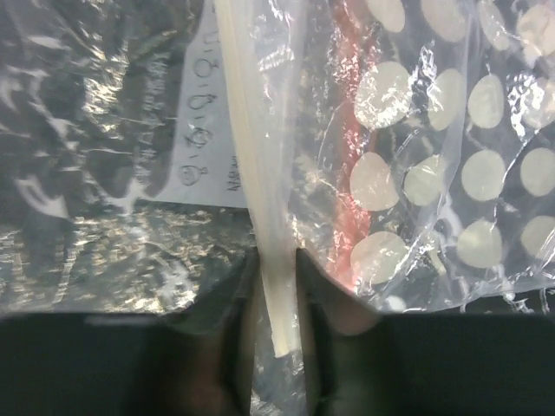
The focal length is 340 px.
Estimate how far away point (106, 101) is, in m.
0.155
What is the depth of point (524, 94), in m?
0.196
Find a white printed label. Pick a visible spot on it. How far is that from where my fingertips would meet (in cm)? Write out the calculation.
Where the fingertips would meet: pixel (276, 256), depth: about 14.9 cm
White printed label: pixel (205, 172), depth: about 16.5 cm
Forward = object depth - fingertip depth = 16.5 - 14.9 = 1.6 cm
Right of the fingertips: about -3.5 cm
Down from the fingertips: about -3.8 cm
Straight-line distance = sqrt(forward^2 + right^2 + down^2) = sqrt(1.6^2 + (-3.5)^2 + (-3.8)^2) = 5.4 cm
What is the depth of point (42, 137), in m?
0.151
